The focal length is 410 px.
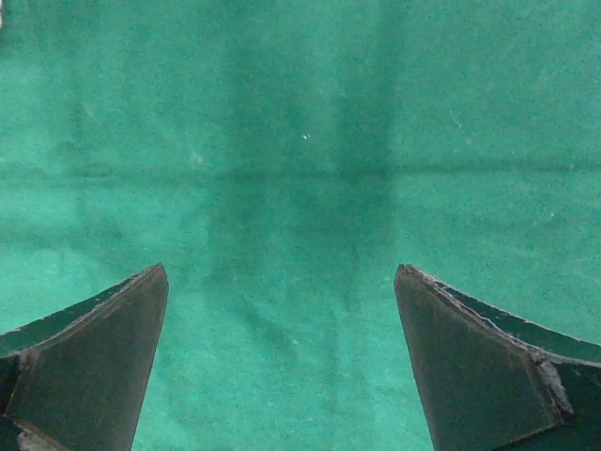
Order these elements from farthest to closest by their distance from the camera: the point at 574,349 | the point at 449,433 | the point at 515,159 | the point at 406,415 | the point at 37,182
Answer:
the point at 406,415 > the point at 515,159 > the point at 37,182 > the point at 449,433 > the point at 574,349

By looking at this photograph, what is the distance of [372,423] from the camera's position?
22.2 centimetres

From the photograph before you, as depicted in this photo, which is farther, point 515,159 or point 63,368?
point 515,159

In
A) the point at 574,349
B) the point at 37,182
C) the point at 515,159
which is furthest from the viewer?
the point at 515,159

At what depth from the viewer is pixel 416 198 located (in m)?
0.194

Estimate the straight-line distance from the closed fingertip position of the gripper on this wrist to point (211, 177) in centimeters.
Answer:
5.9

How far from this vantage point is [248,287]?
0.195m

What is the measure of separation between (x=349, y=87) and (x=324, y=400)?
0.158 metres

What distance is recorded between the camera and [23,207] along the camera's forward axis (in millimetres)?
174

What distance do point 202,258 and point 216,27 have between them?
0.330ft

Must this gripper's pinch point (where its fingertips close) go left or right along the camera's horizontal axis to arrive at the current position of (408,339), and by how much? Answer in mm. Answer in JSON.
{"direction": "right", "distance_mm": 43}

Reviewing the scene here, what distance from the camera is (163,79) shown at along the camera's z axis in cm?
16.8

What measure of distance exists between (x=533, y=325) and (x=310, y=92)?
12.6cm

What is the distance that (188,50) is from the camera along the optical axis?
0.167 metres

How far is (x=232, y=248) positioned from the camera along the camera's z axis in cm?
18.9

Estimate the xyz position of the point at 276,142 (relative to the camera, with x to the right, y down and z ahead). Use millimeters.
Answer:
(-11, -37, 180)

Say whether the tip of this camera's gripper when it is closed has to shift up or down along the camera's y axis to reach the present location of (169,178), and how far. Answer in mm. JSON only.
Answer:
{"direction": "up", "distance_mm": 38}

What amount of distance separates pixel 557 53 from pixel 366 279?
0.437 ft

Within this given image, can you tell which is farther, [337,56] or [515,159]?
[515,159]

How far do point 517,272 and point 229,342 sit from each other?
0.150 metres

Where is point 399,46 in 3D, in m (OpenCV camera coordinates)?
(0.042, -0.077, 0.176)

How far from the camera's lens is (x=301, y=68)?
17.3cm

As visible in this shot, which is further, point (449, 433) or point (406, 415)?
point (406, 415)

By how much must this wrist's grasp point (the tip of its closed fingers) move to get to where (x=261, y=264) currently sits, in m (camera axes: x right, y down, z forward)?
(-0.011, 0.001, 0.044)

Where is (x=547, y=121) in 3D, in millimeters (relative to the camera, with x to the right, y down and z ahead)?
(114, -48, 192)

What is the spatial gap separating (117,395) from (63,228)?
10.5cm

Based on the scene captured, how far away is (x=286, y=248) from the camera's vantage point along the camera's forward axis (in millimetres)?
192
